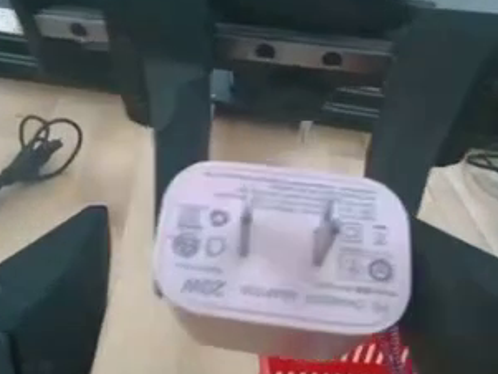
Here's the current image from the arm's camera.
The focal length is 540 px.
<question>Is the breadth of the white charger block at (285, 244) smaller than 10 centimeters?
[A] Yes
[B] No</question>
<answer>A</answer>
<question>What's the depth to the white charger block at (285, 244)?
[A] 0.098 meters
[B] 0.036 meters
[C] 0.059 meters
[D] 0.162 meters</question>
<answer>A</answer>
